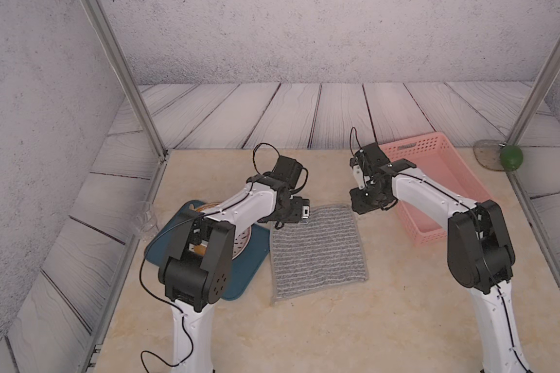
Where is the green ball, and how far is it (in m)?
(512, 157), 1.164 m
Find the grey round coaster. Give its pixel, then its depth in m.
(489, 153), 1.229 m
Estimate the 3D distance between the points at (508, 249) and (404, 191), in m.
0.207
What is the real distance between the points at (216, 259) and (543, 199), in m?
1.012
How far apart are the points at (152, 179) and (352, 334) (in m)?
0.813
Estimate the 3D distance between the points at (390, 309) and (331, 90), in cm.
63.2
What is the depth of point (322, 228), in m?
1.032
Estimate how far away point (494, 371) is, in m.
0.646
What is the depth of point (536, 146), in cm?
112.9
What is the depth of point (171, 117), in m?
1.172
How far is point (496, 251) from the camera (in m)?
0.609
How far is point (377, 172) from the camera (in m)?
0.781
